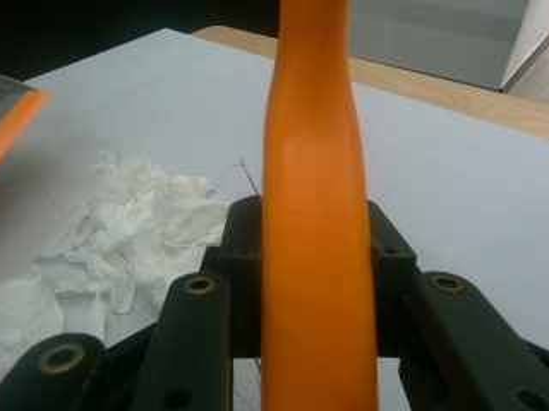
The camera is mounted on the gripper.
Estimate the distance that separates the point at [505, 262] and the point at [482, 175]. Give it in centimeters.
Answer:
8.1
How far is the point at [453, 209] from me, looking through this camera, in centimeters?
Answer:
25.4
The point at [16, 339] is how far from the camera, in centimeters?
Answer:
18.8
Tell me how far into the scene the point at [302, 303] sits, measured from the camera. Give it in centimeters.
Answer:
7.2
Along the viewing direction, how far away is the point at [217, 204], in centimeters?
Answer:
23.0
